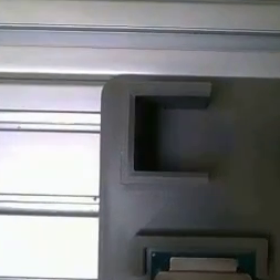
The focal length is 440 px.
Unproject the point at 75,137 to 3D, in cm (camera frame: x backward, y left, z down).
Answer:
(-21.0, 3.0, -0.1)

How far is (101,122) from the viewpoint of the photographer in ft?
0.675

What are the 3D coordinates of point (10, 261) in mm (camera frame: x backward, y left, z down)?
(-211, 62, 58)

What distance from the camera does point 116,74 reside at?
21.0 centimetres

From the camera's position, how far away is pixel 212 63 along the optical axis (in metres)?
0.205

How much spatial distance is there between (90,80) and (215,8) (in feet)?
0.222

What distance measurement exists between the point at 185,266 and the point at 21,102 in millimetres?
108

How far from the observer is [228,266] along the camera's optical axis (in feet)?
0.596

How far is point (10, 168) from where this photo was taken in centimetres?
21.3

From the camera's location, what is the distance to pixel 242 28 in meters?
0.206

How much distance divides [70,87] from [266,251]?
11.7 centimetres

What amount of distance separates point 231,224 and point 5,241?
4.25 inches

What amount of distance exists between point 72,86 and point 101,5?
0.133 ft

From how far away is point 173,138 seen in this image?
20.0 cm

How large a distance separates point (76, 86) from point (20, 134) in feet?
0.114

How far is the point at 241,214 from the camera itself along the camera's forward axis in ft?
0.641

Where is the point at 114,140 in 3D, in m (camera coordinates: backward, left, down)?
(-0.203, 0.011, 0.000)

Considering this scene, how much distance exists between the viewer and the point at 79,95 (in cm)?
21.1
